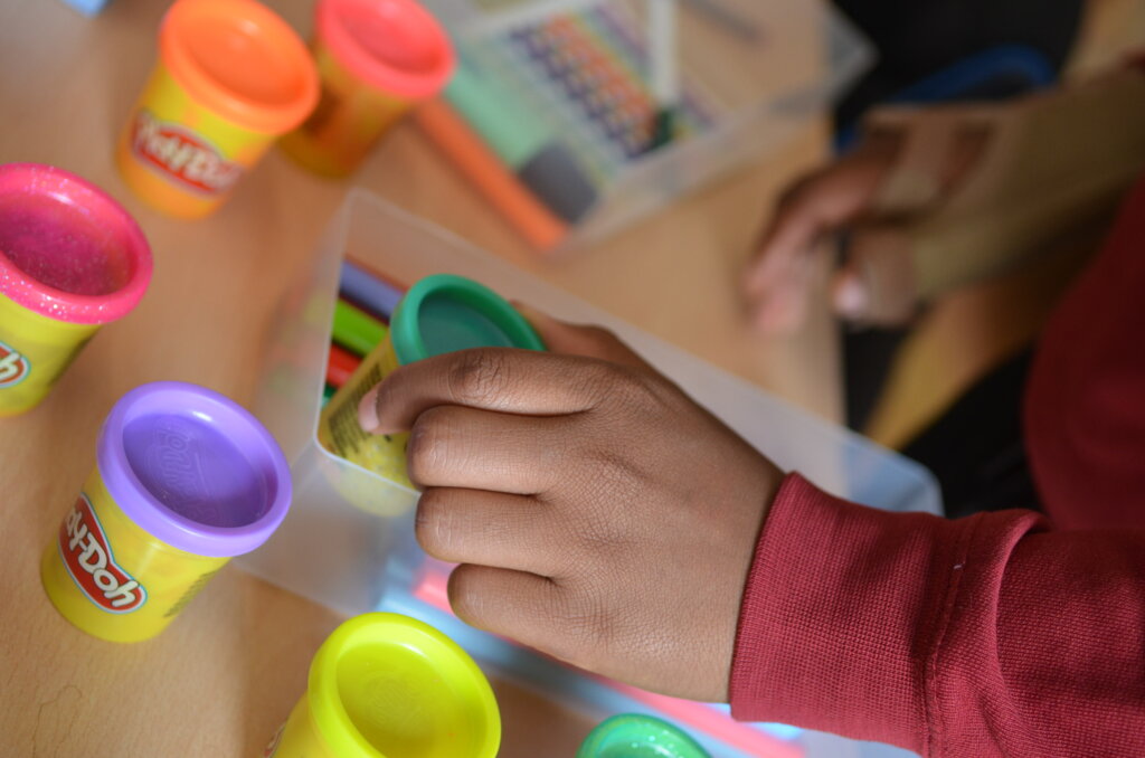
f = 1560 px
| which nearer the plastic tub of play-doh located at x=163, y=510 or the green lid located at x=456, y=320 | plastic tub of play-doh |
| estimated depth of pixel x=139, y=54 (m) | 0.592 |
| the purple lid located at x=194, y=468 z-depth (m) | 0.439 |
